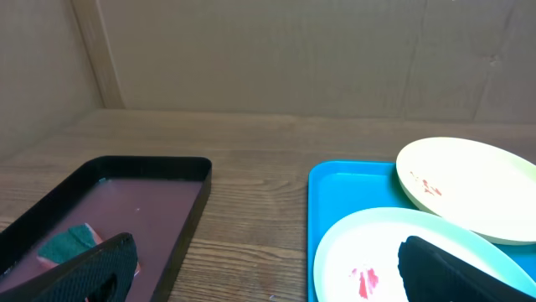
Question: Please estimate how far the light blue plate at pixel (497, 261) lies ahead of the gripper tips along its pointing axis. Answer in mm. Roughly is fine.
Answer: 110 millimeters

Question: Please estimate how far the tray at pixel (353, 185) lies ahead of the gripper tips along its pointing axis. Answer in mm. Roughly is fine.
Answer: 253 millimeters

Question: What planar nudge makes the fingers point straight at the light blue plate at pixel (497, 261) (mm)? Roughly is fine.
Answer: right by 213 millimeters; down by 129 millimeters

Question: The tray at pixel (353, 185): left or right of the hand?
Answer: right

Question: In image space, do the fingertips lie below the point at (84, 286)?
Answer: no

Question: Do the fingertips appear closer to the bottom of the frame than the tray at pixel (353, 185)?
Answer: yes

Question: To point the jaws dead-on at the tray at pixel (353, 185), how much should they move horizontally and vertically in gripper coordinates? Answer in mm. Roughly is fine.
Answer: right by 119 millimeters; down by 139 millimeters

